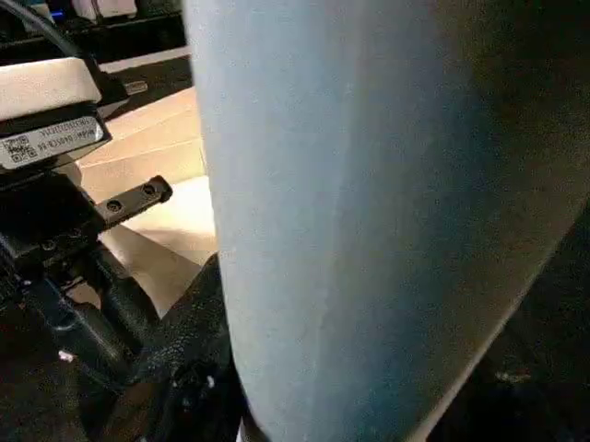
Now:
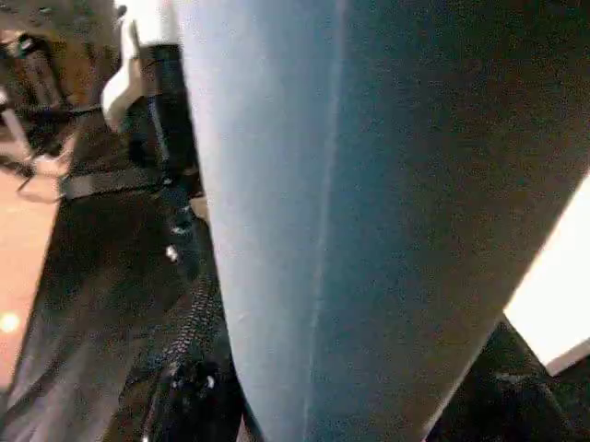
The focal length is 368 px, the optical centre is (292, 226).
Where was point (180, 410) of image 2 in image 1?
on the gripper
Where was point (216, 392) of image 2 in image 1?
on the gripper
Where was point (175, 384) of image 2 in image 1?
on the gripper
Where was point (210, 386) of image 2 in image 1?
on the gripper
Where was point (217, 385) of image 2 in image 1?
on the gripper
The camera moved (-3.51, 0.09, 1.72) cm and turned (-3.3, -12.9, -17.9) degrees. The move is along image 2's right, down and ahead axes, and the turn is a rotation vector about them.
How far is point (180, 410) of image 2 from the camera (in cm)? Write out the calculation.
Same point in image 1: it moves with the camera, so can't triangulate
Depth by eye ≈ 6.4 cm
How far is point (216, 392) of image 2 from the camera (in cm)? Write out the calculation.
Same point in image 1: it moves with the camera, so can't triangulate
Depth by eye ≈ 7.2 cm
